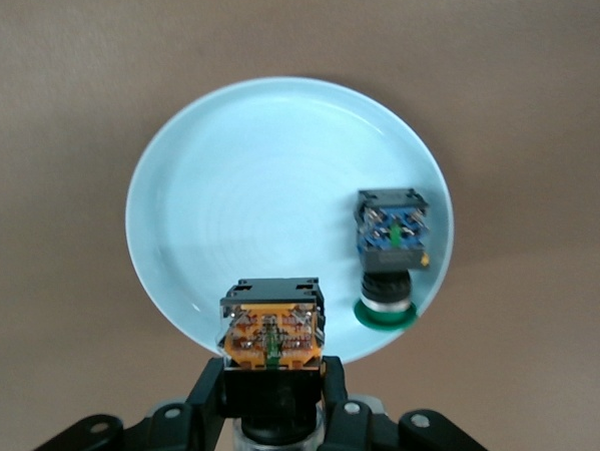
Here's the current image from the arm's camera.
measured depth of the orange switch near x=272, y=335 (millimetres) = 134
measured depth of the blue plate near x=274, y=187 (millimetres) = 225
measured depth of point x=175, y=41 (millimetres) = 195
